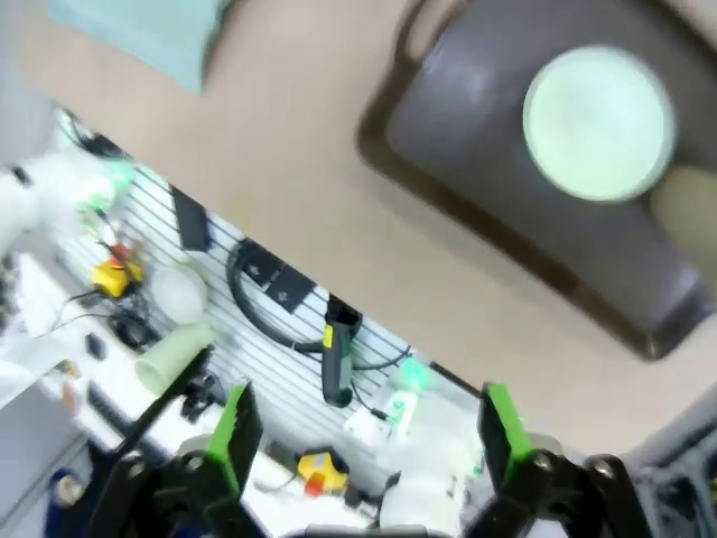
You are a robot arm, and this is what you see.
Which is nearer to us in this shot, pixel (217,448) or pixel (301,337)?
pixel (217,448)
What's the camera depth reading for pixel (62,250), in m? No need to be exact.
around 0.80 meters
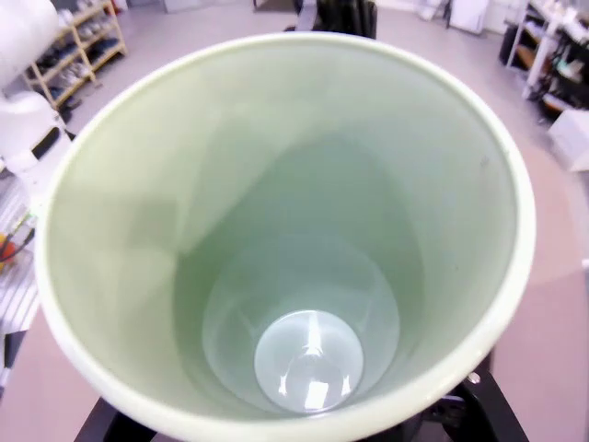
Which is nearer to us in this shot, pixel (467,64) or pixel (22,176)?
pixel (22,176)
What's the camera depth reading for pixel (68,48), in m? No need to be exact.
around 1.99 meters
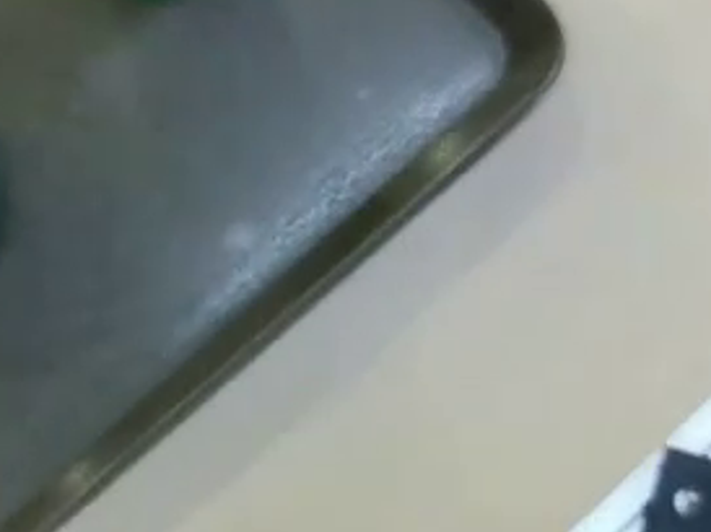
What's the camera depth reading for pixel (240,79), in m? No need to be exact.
around 0.43 meters
